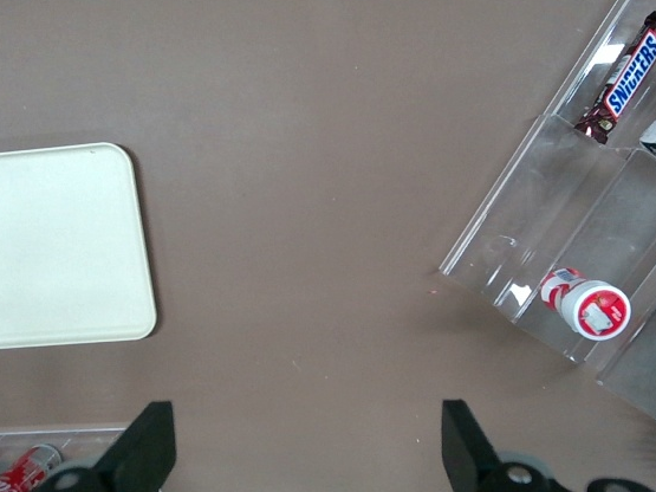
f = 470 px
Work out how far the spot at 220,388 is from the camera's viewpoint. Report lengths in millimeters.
roughly 649 mm
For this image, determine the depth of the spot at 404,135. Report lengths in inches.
roughly 22.4 in
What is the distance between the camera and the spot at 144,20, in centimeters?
roughly 57.4 cm
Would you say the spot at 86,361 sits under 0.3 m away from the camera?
no
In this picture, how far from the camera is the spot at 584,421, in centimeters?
roughly 61.4 cm
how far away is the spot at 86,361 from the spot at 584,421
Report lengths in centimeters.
roughly 67.5 cm
